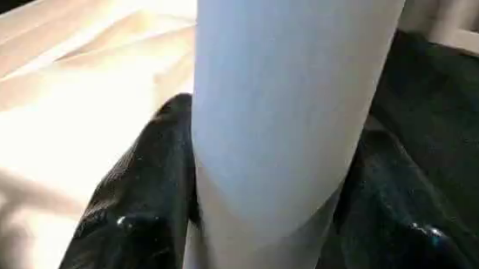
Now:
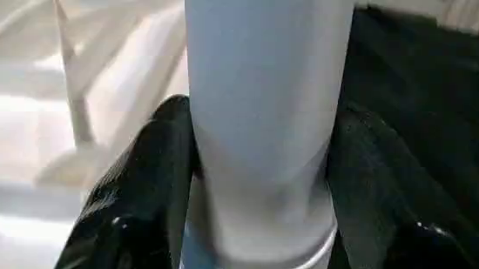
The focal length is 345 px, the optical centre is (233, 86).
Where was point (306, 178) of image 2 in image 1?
moved
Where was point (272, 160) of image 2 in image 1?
moved
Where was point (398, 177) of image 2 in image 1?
on the gripper
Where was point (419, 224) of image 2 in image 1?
on the gripper
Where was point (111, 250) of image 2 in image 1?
on the gripper
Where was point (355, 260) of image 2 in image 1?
on the gripper
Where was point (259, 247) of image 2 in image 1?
out of view
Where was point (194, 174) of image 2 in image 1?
on the gripper
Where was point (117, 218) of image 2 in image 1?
on the gripper
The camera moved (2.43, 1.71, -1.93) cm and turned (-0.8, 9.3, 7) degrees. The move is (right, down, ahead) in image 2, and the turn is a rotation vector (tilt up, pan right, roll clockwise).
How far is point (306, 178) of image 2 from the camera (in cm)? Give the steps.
Same point in image 1: it moved, so can't triangulate
Estimated depth: about 7.1 cm
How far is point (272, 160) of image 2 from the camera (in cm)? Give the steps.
Same point in image 1: it moved, so can't triangulate
Estimated depth: about 6.6 cm
